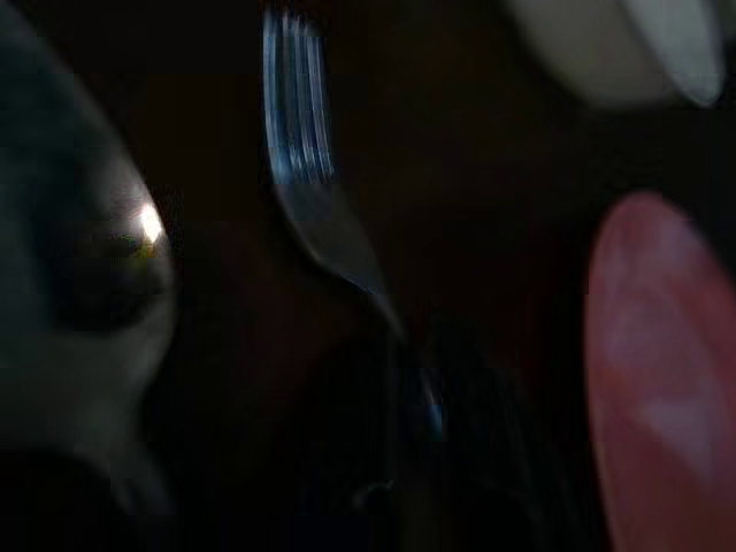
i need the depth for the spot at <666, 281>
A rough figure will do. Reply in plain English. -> The spot at <666, 281> has a depth from the camera of 21 centimetres.
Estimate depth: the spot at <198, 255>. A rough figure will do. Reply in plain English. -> From the viewpoint of this photo, the spot at <198, 255> is 9 centimetres away.
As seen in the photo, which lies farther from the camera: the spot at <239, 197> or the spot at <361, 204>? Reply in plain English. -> Depth comparison of the spot at <239, 197> and the spot at <361, 204>: the farther is the spot at <361, 204>.
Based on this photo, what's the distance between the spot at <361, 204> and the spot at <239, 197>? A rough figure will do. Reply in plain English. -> Between the spot at <361, 204> and the spot at <239, 197>, the distance is 3 centimetres.
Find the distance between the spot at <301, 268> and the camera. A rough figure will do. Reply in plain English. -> The spot at <301, 268> lies at roughly 10 centimetres from the camera.
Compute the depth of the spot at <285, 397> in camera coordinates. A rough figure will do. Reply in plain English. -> From the viewpoint of this photo, the spot at <285, 397> is 9 centimetres away.
